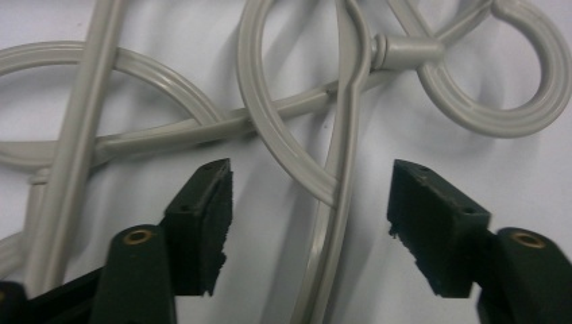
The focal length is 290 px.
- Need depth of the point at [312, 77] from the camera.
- around 0.141 m
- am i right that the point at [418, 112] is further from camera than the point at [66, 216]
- yes
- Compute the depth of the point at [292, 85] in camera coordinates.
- around 0.139 m
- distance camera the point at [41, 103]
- around 0.125 m
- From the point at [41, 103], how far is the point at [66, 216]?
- around 0.057 m
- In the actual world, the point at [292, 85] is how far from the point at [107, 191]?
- around 0.091 m
